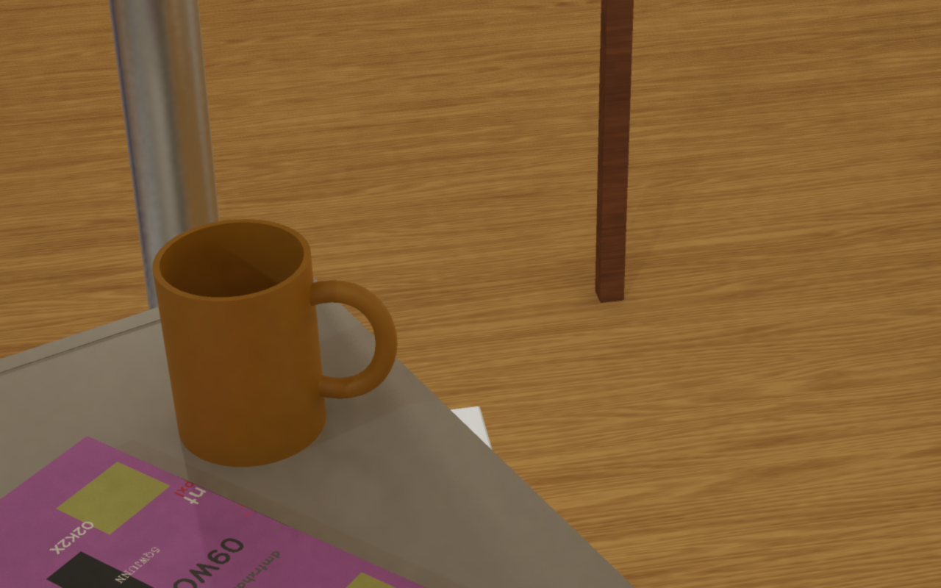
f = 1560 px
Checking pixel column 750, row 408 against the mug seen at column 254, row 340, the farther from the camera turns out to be pixel column 750, row 408.
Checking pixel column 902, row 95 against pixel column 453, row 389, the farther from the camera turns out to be pixel column 902, row 95.
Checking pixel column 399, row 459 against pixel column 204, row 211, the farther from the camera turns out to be pixel column 204, row 211.
